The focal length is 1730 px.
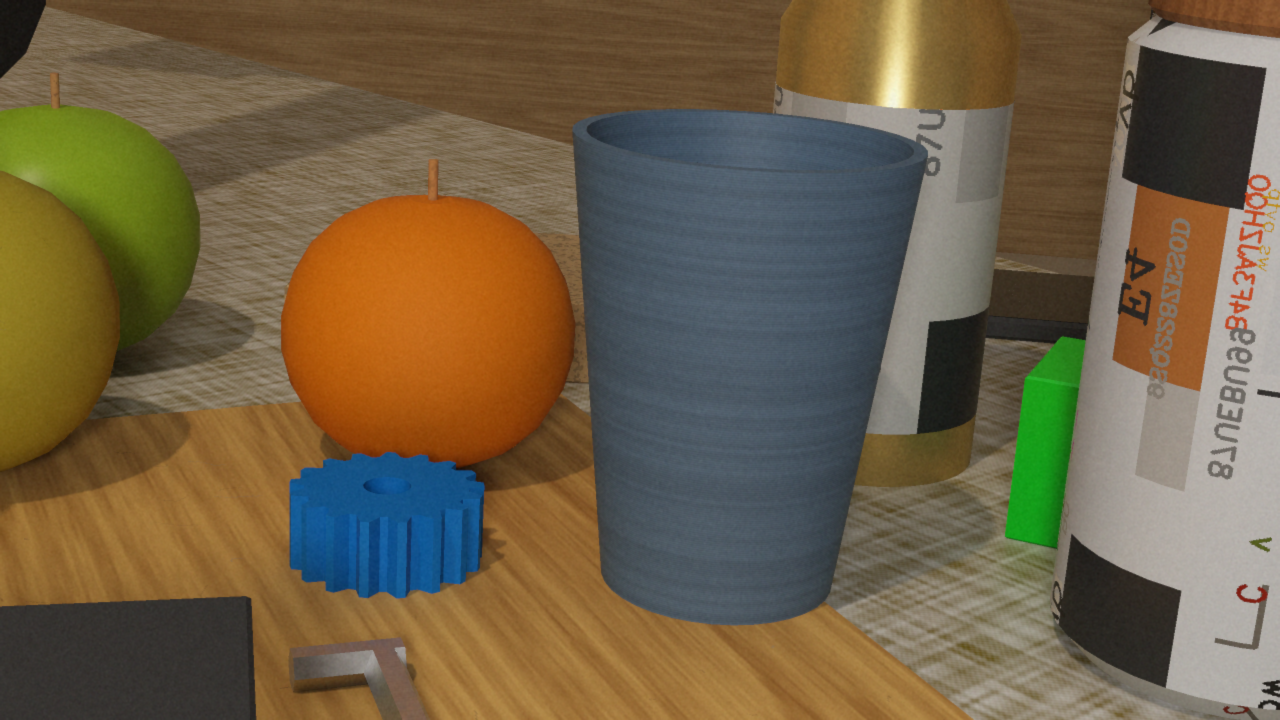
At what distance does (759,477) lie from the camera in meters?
0.360

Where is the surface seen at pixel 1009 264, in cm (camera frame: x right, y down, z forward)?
(15.5, -4.0, 72.8)

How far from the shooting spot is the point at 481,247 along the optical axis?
424 millimetres

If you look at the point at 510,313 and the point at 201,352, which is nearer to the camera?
the point at 510,313

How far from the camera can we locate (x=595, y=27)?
355.7 cm

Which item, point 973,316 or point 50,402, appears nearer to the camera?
point 50,402

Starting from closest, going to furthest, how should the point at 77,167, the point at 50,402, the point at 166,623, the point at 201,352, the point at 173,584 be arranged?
the point at 166,623 < the point at 173,584 < the point at 50,402 < the point at 77,167 < the point at 201,352

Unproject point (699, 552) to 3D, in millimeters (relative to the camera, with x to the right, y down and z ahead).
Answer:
(13, 41, 367)

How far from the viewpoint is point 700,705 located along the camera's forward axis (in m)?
0.338

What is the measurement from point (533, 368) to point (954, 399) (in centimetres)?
11.8

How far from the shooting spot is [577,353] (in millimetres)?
534

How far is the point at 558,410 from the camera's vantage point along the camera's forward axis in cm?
50.4

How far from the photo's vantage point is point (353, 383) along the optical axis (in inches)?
16.47

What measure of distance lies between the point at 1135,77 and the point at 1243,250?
0.042 metres

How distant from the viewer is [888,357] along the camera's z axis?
0.455 metres

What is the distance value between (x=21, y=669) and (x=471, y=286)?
200mm

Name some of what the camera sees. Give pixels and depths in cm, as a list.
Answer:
- gear [385,524]: 37.4 cm

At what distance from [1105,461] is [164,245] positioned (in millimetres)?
285
